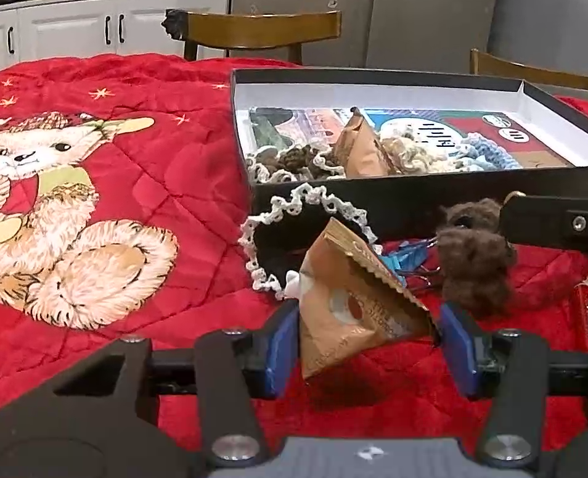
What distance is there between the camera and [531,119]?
17.26 inches

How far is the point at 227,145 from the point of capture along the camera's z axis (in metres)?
0.356

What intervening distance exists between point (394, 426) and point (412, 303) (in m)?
0.052

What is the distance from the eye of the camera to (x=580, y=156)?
0.364m

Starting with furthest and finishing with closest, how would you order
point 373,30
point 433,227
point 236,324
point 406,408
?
1. point 373,30
2. point 433,227
3. point 236,324
4. point 406,408

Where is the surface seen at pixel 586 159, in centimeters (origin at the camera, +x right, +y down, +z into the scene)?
(26.7, -7.1, 35.9)

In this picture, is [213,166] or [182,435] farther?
[213,166]

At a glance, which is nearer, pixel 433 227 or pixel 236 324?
pixel 236 324

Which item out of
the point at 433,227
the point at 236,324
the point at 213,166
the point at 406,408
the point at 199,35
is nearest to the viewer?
the point at 406,408

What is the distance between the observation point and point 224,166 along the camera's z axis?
1.078 feet

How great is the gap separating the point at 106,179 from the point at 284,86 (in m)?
0.189

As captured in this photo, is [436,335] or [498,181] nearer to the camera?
[436,335]

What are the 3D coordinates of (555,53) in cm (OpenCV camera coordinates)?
(83.1, -60.0, 123.5)

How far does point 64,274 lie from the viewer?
221 millimetres

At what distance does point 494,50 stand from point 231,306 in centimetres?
172.2

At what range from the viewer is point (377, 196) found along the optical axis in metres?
0.240

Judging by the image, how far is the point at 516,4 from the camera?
1.368 m

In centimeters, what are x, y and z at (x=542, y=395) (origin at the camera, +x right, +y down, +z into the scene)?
(4.3, 2.9, 7.0)

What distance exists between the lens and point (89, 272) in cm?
22.4

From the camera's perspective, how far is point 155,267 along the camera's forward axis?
0.232 meters

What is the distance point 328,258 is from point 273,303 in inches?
3.07

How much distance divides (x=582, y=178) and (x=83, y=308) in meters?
0.307

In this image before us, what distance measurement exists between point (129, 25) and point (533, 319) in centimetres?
183.1
